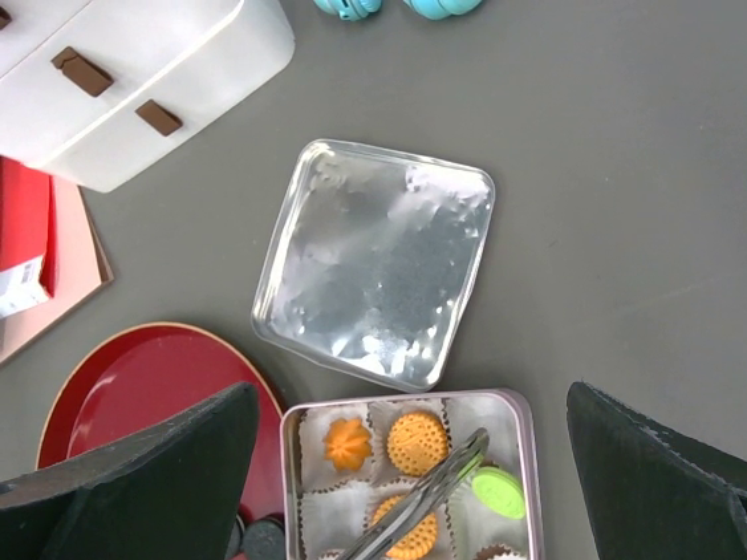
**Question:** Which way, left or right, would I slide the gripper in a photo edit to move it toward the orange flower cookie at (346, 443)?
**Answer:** Left.

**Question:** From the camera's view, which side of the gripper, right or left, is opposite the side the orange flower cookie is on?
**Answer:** Right.

